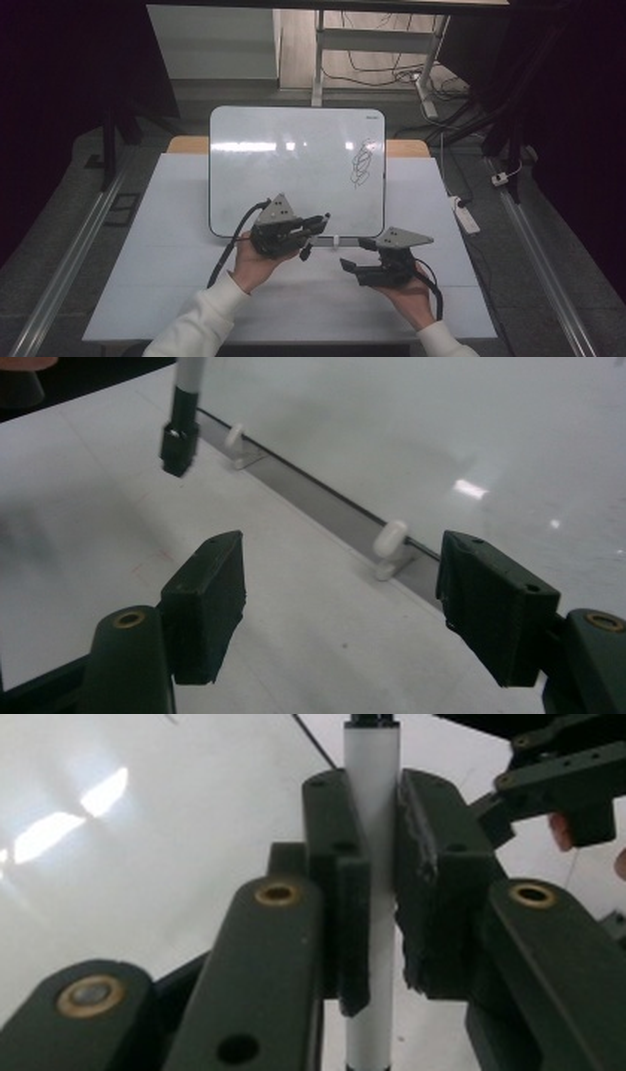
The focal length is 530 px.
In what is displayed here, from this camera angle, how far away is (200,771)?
0.777ft

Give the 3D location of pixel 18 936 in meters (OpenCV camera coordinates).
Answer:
(-0.097, 0.014, 0.180)

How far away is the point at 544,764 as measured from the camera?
20.8 cm

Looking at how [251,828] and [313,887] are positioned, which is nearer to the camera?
[313,887]

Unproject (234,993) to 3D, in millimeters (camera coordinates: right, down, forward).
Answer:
(-9, 11, 61)

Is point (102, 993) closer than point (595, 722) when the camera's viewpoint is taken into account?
Yes

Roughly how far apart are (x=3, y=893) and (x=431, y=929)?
154 mm

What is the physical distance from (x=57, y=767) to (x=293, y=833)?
0.351ft

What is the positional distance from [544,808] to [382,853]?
133mm

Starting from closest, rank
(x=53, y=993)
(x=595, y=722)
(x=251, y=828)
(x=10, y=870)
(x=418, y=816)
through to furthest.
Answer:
(x=53, y=993) < (x=418, y=816) < (x=10, y=870) < (x=595, y=722) < (x=251, y=828)

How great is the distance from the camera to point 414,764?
16.01 inches

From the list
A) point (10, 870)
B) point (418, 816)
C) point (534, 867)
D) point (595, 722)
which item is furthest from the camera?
point (534, 867)

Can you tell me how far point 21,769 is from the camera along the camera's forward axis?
193 mm

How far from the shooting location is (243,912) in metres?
0.075

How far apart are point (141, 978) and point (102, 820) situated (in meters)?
0.156

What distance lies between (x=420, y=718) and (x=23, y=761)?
13.73 inches

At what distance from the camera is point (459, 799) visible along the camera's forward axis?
0.099 meters

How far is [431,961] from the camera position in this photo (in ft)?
0.296

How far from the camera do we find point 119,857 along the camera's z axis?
0.676 ft

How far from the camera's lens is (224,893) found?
23.0cm

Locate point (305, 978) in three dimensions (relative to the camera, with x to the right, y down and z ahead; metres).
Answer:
(-0.001, 0.010, 0.064)

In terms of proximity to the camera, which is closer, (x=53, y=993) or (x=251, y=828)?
(x=53, y=993)

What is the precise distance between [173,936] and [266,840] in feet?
0.215
